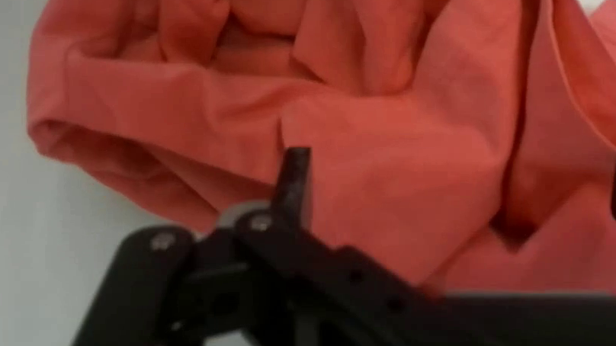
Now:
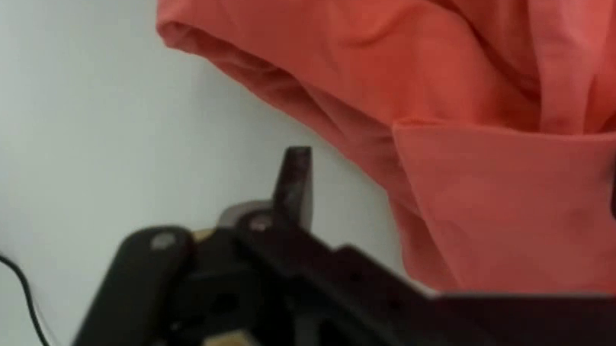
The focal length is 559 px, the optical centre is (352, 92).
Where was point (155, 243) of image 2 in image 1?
on the gripper
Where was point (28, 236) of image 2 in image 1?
out of view
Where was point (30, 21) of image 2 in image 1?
out of view
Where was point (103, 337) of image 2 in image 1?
on the gripper
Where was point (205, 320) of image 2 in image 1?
on the gripper
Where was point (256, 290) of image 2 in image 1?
on the gripper
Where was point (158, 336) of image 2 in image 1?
on the gripper
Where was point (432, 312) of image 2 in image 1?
on the gripper
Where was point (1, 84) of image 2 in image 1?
out of view
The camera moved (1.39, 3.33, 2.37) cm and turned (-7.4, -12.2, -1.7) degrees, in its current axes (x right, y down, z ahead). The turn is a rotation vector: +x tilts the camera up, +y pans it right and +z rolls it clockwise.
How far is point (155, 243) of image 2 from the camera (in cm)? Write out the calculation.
In image 1: it moves with the camera, so can't triangulate
Estimated depth ≈ 10.5 cm
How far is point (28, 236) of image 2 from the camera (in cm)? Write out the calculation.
In image 1: out of view, so can't triangulate
Estimated depth ≈ 42.6 cm
